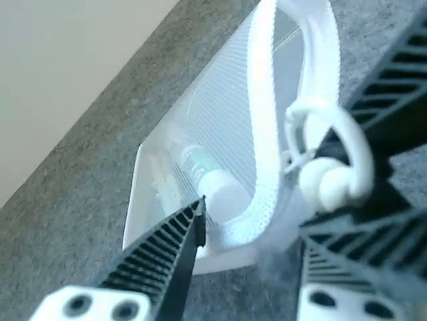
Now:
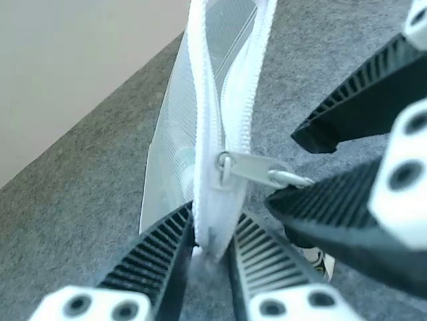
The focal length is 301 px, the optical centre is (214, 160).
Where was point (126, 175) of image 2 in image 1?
[111, 187]
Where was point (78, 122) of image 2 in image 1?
[60, 141]
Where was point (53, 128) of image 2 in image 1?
[35, 151]
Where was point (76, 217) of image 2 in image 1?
[67, 237]
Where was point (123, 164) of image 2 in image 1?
[107, 176]
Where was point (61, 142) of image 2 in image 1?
[46, 164]
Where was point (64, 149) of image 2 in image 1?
[49, 170]
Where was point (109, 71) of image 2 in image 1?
[82, 85]
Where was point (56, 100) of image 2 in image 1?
[33, 122]
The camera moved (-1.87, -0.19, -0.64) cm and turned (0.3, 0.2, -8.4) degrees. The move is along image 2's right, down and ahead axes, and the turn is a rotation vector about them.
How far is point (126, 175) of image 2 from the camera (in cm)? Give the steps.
In image 1: (111, 187)
Lens distortion: small
With the camera's turn undone = (111, 187) rotated by (-0.3, -0.2, 8.4) degrees = (107, 173)
Disparity in x = 107 - 126 = -19 px
Pixels from centre = 107 - 214 = -107 px
Depth = (focal length * move right - pixels from centre * move ahead) / disparity = (301 * (-1.87) - (-107) * (-0.64)) / (-19) = (-562.87 - 68.48) / (-19) = -631.35 / (-19) = 33.2 cm
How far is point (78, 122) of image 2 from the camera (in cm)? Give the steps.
In image 1: (60, 141)
Lens distortion: small
With the camera's turn undone = (60, 141) rotated by (-0.3, -0.2, 8.4) degrees = (63, 120)
Disparity in x = 63 - 78 = -15 px
Pixels from centre = 63 - 214 = -151 px
Depth = (focal length * move right - pixels from centre * move ahead) / disparity = (301 * (-1.87) - (-151) * (-0.64)) / (-15) = (-562.87 - 96.64) / (-15) = -659.51 / (-15) = 44.0 cm
